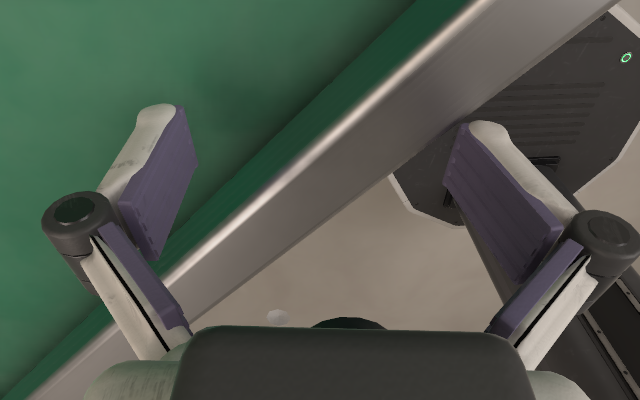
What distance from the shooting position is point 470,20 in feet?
0.335

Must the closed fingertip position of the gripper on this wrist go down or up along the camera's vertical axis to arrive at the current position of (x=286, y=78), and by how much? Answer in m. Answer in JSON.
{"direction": "up", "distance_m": 0.023}

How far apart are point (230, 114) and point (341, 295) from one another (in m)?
1.546

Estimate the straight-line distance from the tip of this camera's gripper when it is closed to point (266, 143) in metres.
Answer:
0.037

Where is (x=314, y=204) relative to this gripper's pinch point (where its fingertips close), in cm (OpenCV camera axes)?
(-0.6, 2.2, 0.6)

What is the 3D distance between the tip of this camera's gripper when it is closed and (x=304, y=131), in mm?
10

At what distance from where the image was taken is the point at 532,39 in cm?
10.6

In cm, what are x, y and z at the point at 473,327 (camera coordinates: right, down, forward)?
(72.8, 60.5, 189.5)

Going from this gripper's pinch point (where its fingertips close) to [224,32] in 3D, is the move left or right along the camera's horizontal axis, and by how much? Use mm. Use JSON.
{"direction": "left", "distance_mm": 35}

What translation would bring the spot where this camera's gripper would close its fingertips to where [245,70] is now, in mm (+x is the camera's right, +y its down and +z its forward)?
(-30, -25, 5)

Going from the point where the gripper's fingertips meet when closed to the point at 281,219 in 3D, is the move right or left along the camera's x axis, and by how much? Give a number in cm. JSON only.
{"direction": "left", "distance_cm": 1.8}

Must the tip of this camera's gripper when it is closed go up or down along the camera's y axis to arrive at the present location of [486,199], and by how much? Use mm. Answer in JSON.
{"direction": "down", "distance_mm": 20}

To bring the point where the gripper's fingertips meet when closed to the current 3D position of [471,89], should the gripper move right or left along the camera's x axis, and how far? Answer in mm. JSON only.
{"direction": "right", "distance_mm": 39}

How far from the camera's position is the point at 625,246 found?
0.288 feet

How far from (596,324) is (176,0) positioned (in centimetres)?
69.4

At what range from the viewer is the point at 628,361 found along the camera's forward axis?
1.807 ft

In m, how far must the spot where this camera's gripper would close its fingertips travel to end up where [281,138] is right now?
0.021

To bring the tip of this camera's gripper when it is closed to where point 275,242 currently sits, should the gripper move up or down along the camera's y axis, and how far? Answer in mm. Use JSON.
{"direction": "down", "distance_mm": 37}

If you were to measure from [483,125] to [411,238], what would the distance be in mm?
1348

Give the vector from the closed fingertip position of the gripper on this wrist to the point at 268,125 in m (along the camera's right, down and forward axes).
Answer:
(-0.024, -0.009, 0.021)
